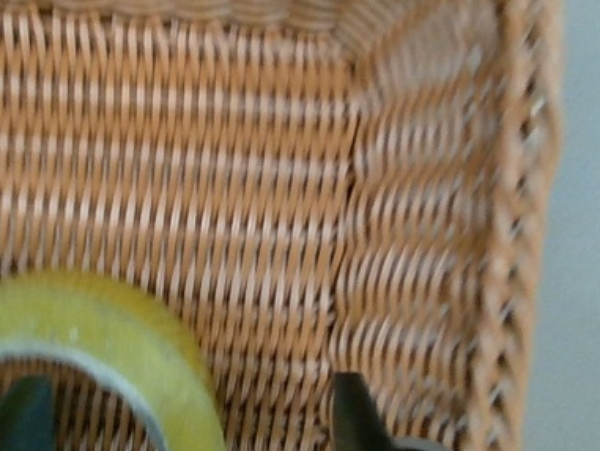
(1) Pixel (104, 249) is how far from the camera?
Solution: Maybe 205 millimetres.
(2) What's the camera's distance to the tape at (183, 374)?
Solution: 160 millimetres from the camera.
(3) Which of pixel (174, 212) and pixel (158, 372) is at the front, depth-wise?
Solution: Pixel (158, 372) is closest.
